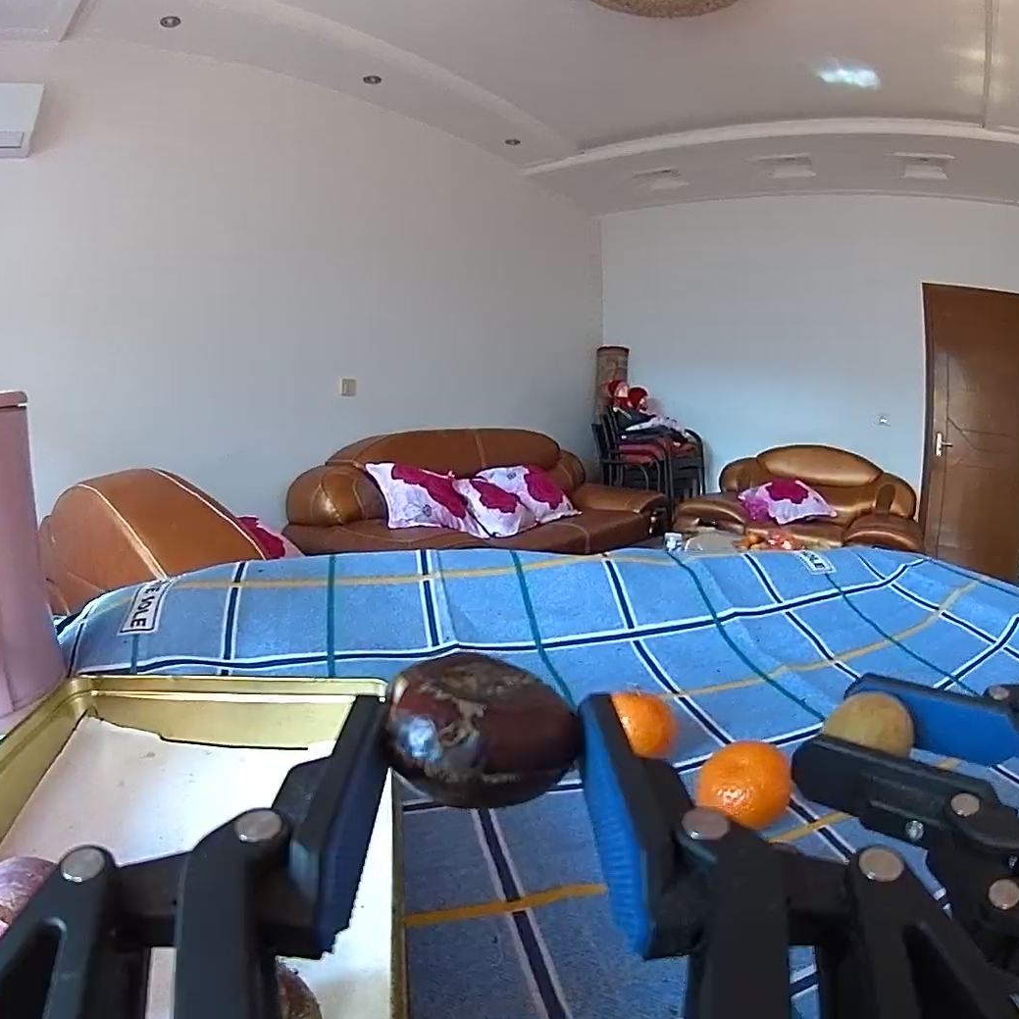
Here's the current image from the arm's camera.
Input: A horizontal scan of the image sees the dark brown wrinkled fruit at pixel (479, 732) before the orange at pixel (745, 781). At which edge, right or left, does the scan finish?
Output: right
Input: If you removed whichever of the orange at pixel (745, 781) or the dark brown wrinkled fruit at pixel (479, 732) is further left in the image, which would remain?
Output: the orange
